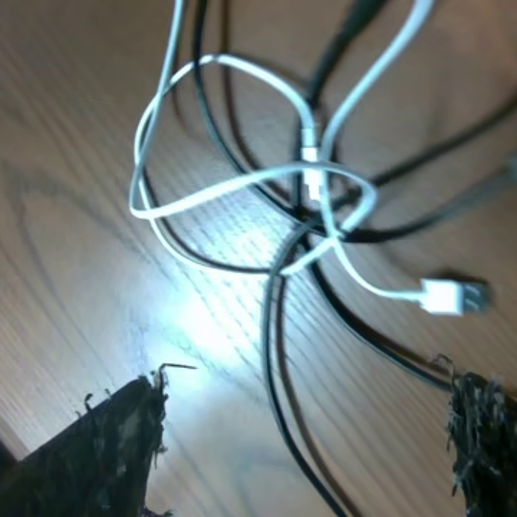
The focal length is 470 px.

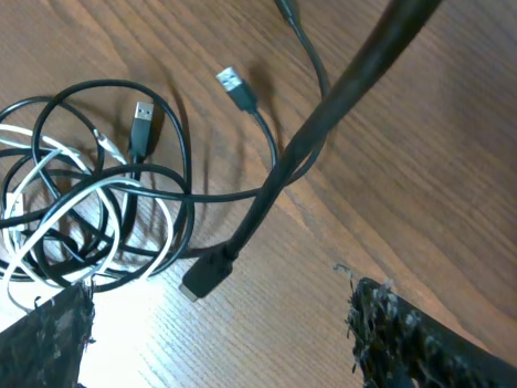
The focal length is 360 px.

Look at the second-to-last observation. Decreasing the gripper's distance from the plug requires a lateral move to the right.
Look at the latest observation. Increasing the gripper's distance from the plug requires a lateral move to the right.
